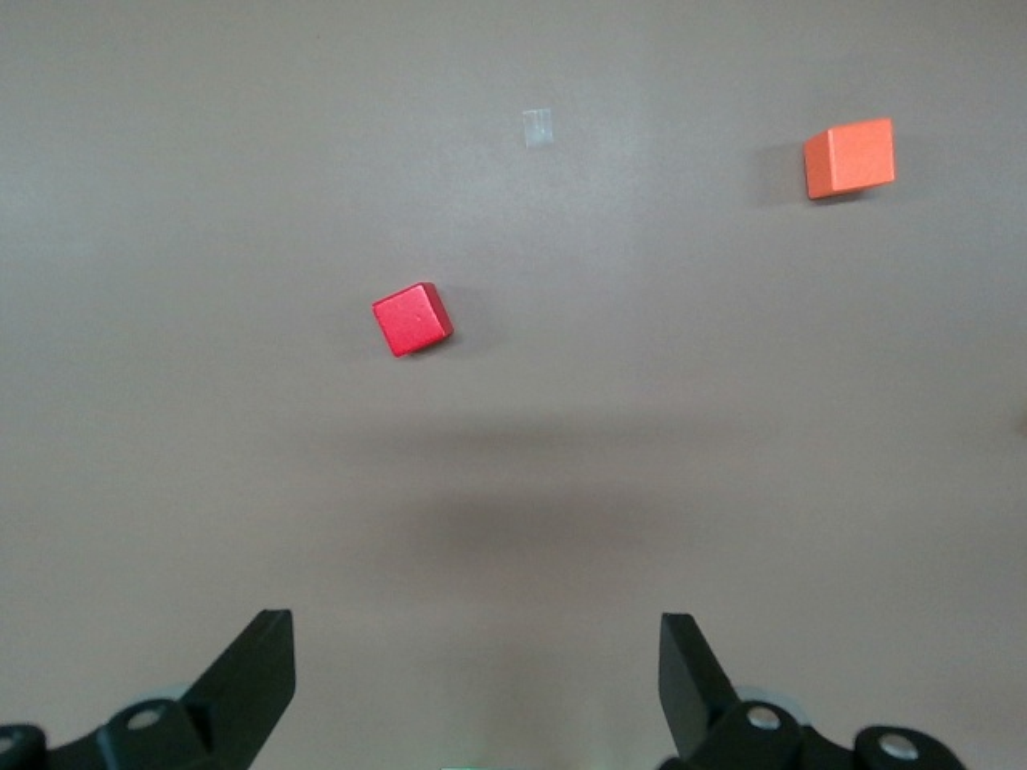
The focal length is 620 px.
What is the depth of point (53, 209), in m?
0.559
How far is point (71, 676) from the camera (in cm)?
64.5
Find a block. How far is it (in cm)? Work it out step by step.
Location: (851, 159)
Endpoints: (844, 126), (855, 189)
Span in the image = √((855 - 844)² + (189 - 126)²) = 64 px
True span ≈ 5.0 cm
Depth = focal length · true span / span in the image = 620 · 5.0 / 64 = 48.4 cm
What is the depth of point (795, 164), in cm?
53.2
